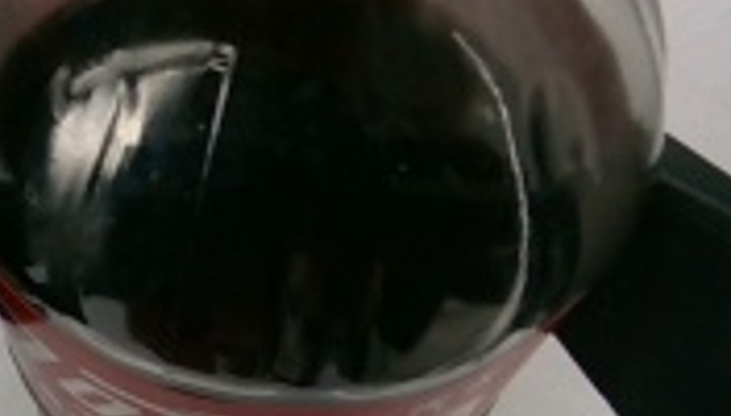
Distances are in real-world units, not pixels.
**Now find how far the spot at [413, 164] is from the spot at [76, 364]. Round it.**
3 cm

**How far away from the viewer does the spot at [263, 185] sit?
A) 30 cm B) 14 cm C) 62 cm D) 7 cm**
D

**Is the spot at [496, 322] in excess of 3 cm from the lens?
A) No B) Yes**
B

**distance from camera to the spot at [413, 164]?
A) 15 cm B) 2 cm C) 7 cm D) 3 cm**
C

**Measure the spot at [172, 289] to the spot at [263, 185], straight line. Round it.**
1 cm

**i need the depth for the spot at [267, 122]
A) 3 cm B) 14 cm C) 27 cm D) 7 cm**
D

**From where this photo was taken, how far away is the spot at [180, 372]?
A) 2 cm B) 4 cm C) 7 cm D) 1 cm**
C

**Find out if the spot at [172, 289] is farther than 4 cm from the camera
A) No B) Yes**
B

